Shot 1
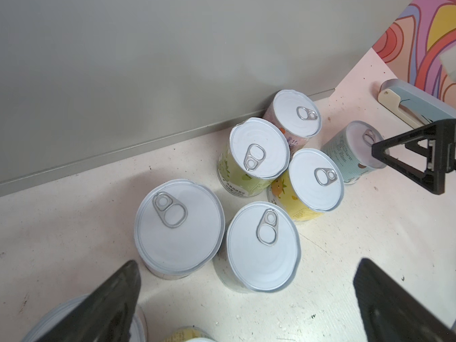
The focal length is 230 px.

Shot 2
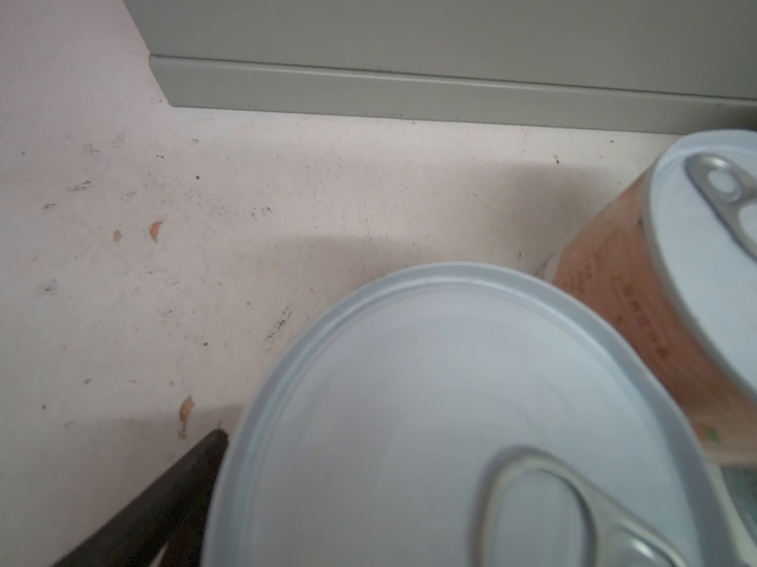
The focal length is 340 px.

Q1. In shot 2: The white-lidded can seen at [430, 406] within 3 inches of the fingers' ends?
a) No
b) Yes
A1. b

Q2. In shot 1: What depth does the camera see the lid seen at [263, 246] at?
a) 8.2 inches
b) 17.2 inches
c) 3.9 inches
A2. a

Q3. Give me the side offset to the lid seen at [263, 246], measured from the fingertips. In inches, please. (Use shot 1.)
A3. right by 0.6 inches

